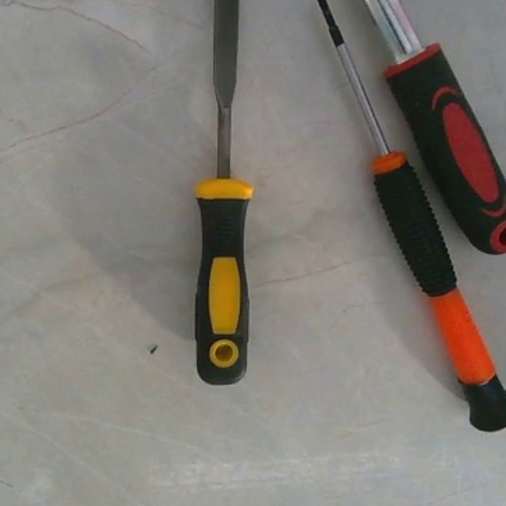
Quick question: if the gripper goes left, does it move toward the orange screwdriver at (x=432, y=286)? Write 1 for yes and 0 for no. 0
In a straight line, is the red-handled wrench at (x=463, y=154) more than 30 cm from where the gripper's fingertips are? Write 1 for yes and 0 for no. 0
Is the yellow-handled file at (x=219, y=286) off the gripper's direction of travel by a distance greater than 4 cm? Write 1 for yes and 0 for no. 0
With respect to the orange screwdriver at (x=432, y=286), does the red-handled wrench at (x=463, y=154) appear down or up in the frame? up
